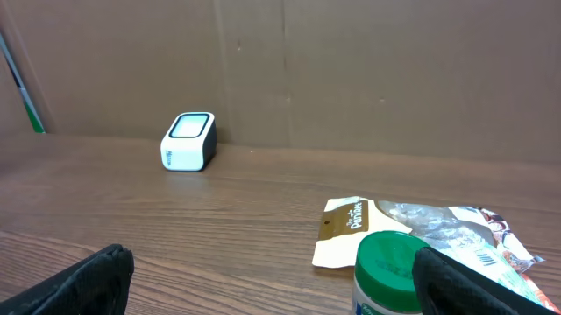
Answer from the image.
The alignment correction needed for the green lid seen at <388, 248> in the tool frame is 9.1 cm to the right and 9.6 cm down.
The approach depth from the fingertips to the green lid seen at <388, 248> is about 11.2 cm.
